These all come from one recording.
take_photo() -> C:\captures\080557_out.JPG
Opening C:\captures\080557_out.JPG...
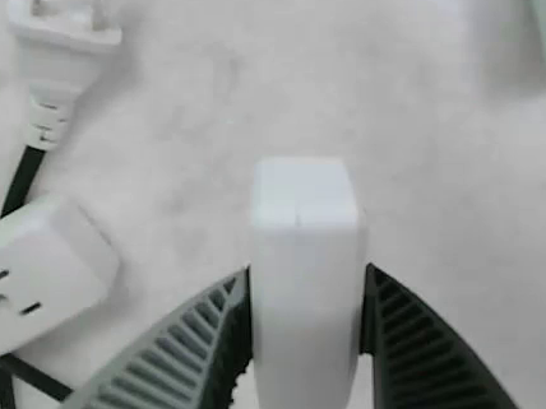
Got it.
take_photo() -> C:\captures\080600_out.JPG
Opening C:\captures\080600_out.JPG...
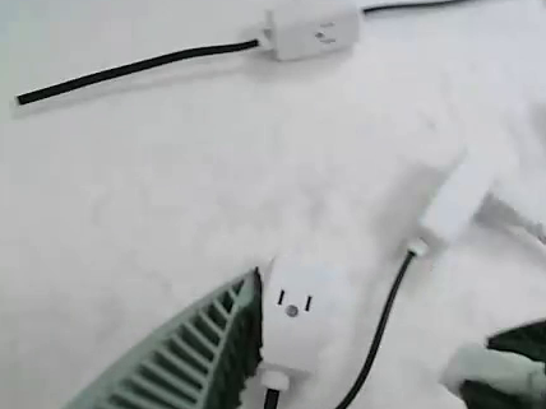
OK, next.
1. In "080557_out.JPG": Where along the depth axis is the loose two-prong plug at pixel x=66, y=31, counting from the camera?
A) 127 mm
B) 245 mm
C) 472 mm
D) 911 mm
A
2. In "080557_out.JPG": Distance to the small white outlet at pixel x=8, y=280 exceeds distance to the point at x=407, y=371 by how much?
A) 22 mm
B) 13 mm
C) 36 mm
C
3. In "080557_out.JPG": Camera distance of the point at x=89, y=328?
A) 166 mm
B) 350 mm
A
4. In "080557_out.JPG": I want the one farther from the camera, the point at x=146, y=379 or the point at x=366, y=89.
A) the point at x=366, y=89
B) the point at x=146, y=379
A
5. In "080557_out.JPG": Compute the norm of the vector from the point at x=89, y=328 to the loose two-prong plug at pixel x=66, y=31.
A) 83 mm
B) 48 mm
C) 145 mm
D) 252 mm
A
